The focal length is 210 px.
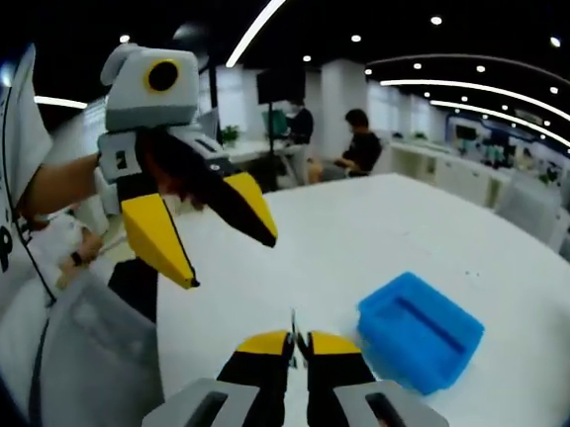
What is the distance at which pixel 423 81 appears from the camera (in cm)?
313.3

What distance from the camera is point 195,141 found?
0.136 m

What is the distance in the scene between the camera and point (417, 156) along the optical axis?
2889 millimetres

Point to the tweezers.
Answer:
[294, 323]

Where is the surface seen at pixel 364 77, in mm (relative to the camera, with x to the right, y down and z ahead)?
(1471, -2656, 3212)

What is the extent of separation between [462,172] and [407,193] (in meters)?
1.804

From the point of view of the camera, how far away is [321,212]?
0.641 metres

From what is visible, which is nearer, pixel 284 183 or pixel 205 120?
pixel 205 120

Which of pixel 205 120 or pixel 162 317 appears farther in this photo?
pixel 205 120

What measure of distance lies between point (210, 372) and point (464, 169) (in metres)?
2.670

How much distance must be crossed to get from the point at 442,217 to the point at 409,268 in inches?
13.63

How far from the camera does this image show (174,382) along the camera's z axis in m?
0.185

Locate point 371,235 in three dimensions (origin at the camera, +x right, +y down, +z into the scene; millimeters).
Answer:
(218, 55, 496)

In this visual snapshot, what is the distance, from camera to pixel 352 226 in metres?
0.542

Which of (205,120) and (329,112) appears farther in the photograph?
(329,112)

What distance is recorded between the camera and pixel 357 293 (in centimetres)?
33.0

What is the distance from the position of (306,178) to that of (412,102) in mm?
4516

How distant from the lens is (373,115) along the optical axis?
447.2 cm
